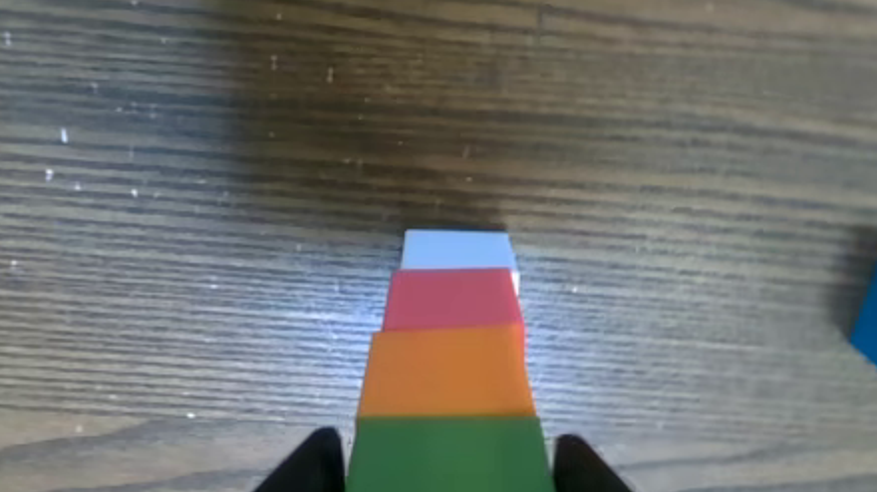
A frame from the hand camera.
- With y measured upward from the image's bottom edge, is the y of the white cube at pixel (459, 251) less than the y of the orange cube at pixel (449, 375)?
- no
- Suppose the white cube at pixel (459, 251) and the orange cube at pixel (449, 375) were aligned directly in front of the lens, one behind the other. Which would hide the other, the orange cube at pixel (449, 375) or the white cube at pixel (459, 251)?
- the orange cube
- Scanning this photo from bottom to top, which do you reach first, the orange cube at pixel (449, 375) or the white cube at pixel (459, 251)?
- the orange cube
